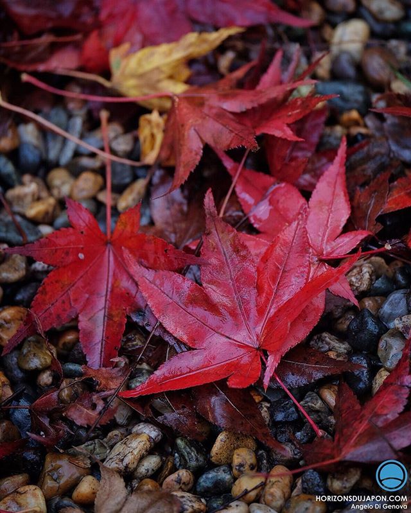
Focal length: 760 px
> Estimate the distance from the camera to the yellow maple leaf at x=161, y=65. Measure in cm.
26.0 centimetres
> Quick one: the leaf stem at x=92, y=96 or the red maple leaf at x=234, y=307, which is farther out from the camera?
the leaf stem
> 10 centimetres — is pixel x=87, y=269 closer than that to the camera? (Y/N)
N
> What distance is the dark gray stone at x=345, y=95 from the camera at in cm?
27.8 centimetres
